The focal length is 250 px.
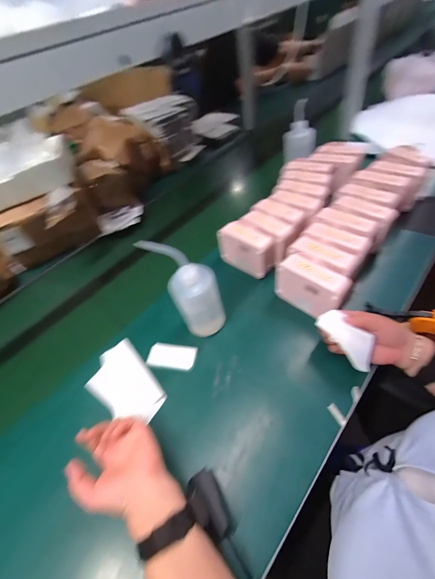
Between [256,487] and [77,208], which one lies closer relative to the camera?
[256,487]

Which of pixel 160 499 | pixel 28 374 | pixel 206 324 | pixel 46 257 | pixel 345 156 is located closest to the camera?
pixel 160 499

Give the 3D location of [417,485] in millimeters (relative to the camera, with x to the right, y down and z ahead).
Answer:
(192, 188, 236)

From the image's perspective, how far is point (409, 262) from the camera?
52.3cm

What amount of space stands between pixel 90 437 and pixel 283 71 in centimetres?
197.0

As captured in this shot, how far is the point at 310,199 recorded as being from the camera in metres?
0.578

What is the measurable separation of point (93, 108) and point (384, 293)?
5.950ft

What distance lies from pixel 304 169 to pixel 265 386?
0.560 m

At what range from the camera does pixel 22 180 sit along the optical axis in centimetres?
65.5

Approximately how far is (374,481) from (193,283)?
0.341 metres

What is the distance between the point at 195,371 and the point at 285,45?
193.9cm

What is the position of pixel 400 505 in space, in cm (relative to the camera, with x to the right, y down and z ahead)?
(17.7, 21.0, 23.9)

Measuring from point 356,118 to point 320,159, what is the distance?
0.462 metres

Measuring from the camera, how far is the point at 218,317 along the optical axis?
19.46 inches

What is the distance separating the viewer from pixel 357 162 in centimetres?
62.8

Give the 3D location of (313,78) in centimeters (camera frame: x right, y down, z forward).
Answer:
(52.0, -113.8, 132.6)

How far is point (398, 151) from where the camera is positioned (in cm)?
61.9

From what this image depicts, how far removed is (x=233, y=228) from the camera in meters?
0.555

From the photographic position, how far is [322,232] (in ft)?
1.645

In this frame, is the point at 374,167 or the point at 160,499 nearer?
the point at 160,499

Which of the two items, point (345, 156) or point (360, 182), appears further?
point (345, 156)

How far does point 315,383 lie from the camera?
1.412 ft

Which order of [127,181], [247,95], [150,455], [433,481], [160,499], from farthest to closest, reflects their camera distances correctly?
[247,95] → [127,181] → [150,455] → [160,499] → [433,481]
